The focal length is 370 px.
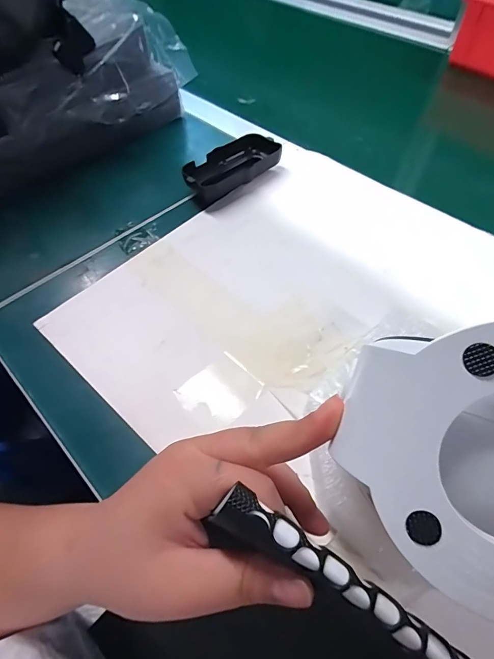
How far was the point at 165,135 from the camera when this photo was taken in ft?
1.516

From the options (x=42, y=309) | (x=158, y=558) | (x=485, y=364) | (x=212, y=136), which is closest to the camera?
(x=485, y=364)

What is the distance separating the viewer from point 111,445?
0.244 m

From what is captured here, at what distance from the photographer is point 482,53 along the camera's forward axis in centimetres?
52.6

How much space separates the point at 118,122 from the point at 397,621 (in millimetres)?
479

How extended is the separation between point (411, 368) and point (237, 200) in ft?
1.015

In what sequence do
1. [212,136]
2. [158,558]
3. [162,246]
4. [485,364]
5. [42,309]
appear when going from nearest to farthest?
[485,364], [158,558], [42,309], [162,246], [212,136]

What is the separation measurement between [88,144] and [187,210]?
15.0 cm

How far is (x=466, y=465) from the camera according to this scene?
0.435 ft

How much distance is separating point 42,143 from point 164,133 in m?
0.142

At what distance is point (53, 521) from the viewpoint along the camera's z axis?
19.4 centimetres

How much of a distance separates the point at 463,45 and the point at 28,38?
572 millimetres

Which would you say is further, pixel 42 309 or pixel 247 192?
pixel 247 192

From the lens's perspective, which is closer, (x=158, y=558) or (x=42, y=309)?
(x=158, y=558)

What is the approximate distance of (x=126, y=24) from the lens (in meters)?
0.404

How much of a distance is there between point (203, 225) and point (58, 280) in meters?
0.143

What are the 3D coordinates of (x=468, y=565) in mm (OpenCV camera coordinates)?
(70, 74, 116)

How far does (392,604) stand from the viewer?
13.4 centimetres

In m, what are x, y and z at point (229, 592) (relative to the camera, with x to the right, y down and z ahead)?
(-0.007, 0.104, 0.145)

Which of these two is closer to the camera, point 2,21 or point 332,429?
point 332,429

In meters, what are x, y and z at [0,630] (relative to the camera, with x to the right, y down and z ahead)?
(-0.137, 0.167, 0.203)

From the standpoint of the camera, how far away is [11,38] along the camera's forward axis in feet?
1.144

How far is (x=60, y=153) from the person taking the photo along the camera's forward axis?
0.403 meters
